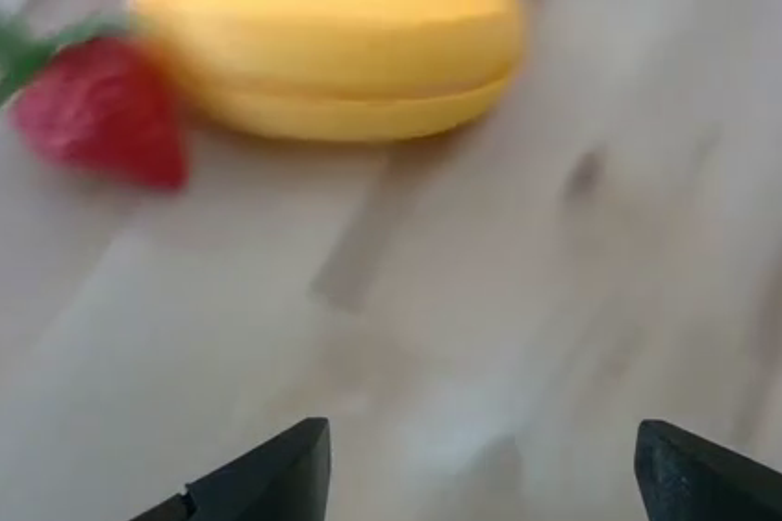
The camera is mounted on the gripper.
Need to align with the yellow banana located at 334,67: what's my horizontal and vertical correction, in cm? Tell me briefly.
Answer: That's 3.1 cm left and 6.6 cm up.
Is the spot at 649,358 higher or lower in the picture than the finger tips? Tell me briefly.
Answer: In the picture, the spot at 649,358 appears higher than the finger tips.
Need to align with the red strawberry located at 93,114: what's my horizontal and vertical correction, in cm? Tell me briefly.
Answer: That's 7.6 cm left and 5.7 cm up.
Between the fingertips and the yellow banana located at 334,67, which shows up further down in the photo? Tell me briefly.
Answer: The fingertips are further down in the photo.
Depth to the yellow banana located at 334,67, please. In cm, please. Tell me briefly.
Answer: About 12.6 cm.
